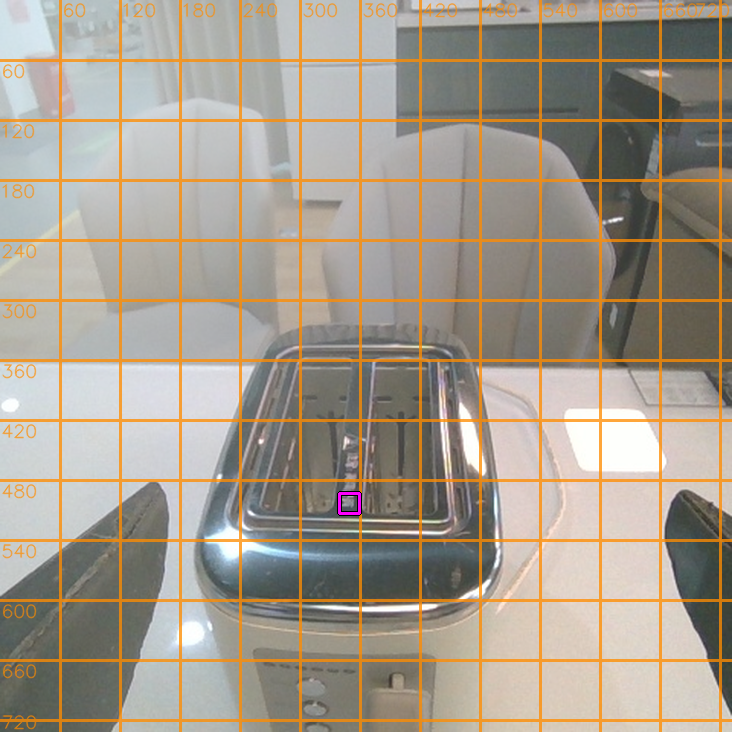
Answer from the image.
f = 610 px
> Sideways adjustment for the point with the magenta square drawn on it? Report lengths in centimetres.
1.7cm to the left
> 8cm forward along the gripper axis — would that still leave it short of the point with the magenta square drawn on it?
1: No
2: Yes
2
